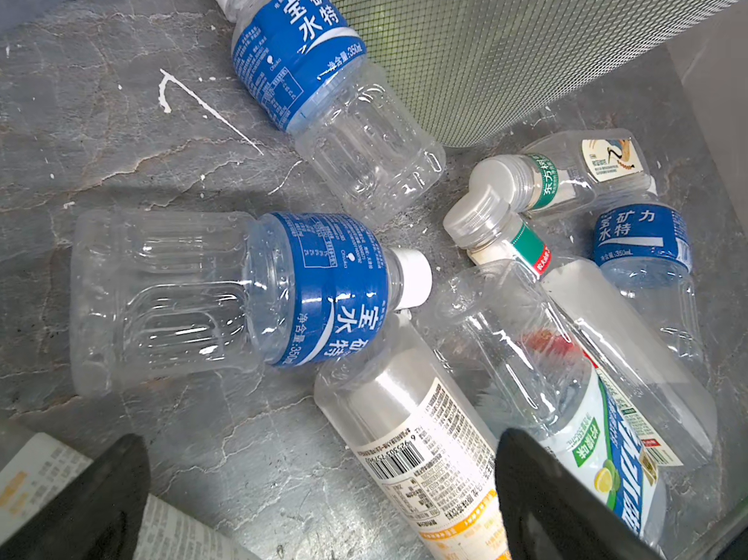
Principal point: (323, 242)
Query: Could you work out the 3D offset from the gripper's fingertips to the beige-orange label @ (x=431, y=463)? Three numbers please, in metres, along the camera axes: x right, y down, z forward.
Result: (0.046, 0.043, 0.080)
